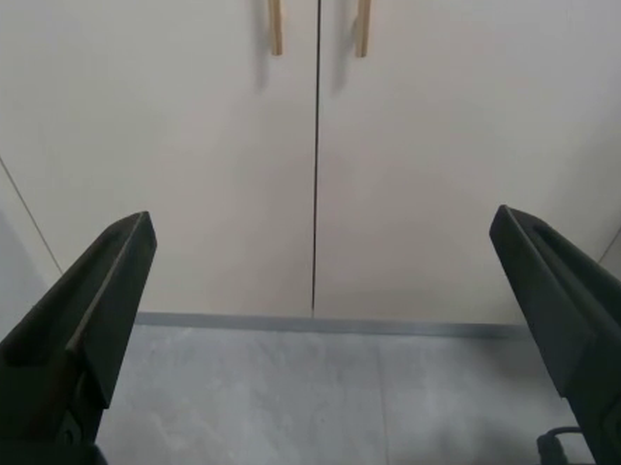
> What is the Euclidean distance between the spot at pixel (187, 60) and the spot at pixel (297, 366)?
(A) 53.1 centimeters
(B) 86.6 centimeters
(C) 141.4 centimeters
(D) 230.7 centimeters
(A) 53.1 centimeters
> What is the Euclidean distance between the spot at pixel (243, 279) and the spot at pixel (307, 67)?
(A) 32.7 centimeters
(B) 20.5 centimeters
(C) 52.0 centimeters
(A) 32.7 centimeters
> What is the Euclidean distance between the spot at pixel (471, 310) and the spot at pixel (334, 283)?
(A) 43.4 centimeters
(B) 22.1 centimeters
(B) 22.1 centimeters
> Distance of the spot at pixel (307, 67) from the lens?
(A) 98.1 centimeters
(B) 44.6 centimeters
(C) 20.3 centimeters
(B) 44.6 centimeters
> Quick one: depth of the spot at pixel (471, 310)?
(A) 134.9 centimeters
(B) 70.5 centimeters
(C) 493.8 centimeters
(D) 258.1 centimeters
(B) 70.5 centimeters
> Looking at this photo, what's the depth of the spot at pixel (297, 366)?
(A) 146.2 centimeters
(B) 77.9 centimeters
(B) 77.9 centimeters
